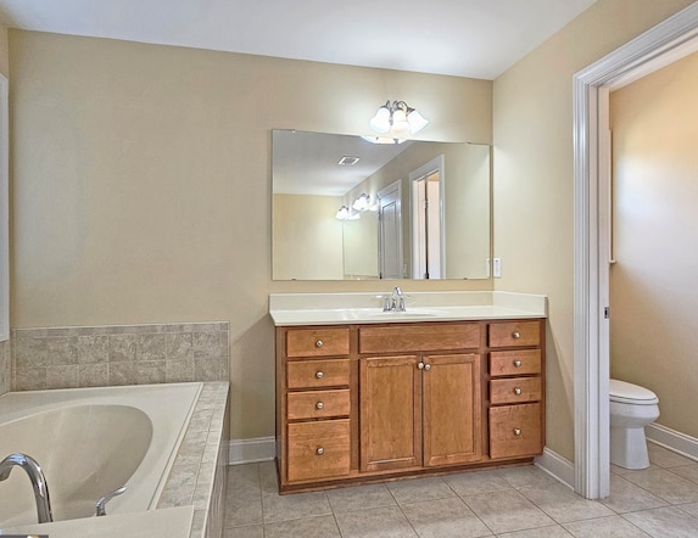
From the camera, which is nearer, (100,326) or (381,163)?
(100,326)

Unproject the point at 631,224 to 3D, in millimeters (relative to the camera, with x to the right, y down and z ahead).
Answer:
(1920, -303, 2984)

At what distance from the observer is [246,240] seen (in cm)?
258

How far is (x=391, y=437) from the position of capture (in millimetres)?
2241

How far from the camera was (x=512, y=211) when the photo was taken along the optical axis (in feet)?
9.05

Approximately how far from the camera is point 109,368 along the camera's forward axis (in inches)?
93.7

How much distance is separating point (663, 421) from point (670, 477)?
0.54 m

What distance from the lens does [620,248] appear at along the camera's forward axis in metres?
3.07

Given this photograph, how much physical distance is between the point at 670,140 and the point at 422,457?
8.01 feet

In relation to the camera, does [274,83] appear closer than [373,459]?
No

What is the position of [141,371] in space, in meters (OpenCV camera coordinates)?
(-1.13, 0.56, 2.41)

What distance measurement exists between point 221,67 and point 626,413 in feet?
9.82

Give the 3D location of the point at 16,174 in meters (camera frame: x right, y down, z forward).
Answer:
(-1.73, -0.49, 2.28)

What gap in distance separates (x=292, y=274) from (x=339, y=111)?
105cm

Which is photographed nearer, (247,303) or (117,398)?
(117,398)

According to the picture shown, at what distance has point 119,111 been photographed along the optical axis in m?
2.40

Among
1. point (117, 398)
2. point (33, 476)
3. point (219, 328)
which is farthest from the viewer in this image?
point (219, 328)

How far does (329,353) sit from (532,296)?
124 centimetres

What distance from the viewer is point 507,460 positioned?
2.46 m

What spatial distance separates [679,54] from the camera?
2553 millimetres

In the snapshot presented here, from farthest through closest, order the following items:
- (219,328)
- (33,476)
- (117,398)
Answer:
(219,328) → (117,398) → (33,476)

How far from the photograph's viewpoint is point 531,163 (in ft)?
8.40

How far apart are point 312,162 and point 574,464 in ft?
7.11
